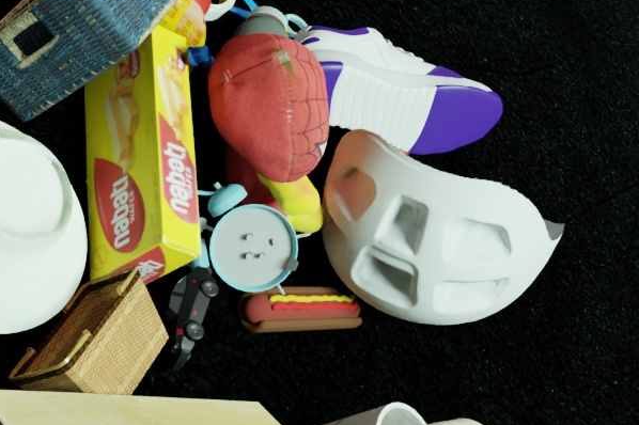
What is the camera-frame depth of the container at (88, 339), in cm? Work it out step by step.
Opposite edges: (134, 269), (27, 390)
Actual size across the view ≈ 11.6 cm
Size in pixels = √((134 - 27)² + (390 - 269)²) = 162 px
Focal length ≈ 980 px
Distance = focal length × actual size / size in pixels = 980 × 11.6 / 162 = 70.2 cm
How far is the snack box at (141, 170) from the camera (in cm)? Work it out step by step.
Opposite edges: (149, 33), (157, 278)
Actual size across the view ≈ 19.6 cm
Size in pixels = √((157 - 149)² + (278 - 33)²) = 245 px
Distance = focal length × actual size / size in pixels = 980 × 19.6 / 245 = 78.4 cm
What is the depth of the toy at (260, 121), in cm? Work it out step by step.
Opposite edges: (277, 34), (300, 233)
Actual size across the view ≈ 17.3 cm
Size in pixels = √((300 - 277)² + (233 - 34)²) = 200 px
Distance = focal length × actual size / size in pixels = 980 × 17.3 / 200 = 84.8 cm
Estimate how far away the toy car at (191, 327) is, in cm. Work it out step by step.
Opposite edges: (207, 266), (171, 369)
Actual size across the view ≈ 8.8 cm
Size in pixels = √((207 - 171)² + (369 - 266)²) = 109 px
Distance = focal length × actual size / size in pixels = 980 × 8.8 / 109 = 79.1 cm
